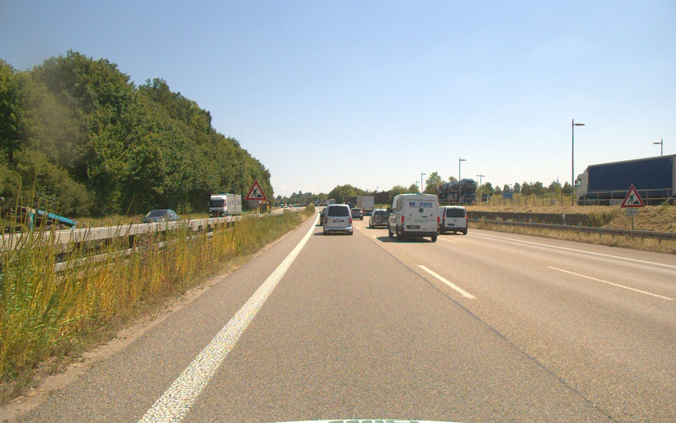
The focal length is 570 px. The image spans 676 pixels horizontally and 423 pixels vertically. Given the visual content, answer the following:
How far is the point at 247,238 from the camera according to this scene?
808 inches

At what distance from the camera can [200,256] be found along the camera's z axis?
13675mm

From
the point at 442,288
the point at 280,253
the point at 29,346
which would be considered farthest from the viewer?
the point at 280,253

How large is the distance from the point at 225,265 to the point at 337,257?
178 inches

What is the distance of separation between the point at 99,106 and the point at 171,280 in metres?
64.4

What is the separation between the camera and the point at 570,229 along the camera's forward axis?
32.4 metres

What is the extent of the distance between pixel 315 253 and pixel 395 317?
39.0 feet

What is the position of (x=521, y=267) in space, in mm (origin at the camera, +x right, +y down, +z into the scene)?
(5138, 1487, 15921)

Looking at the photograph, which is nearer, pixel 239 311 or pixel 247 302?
pixel 239 311

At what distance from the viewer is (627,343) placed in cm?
674

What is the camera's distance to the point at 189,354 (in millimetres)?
6098

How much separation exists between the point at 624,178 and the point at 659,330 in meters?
46.5

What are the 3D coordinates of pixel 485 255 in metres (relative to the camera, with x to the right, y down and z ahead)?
(5.09, 1.45, 19.70)

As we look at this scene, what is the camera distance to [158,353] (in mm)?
5951

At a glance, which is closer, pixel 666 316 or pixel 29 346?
pixel 29 346

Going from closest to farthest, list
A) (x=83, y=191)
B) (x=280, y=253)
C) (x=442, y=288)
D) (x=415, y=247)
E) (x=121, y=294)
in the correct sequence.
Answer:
1. (x=121, y=294)
2. (x=442, y=288)
3. (x=280, y=253)
4. (x=415, y=247)
5. (x=83, y=191)

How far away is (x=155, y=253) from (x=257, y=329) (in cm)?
375

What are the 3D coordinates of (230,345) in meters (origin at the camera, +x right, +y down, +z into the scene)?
(-1.21, 1.45, 6.49)

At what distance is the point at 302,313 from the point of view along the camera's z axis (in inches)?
335

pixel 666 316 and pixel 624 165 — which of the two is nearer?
pixel 666 316

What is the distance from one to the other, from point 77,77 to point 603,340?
235 ft

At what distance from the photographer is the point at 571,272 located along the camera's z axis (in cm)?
1464

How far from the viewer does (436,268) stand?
1520 centimetres
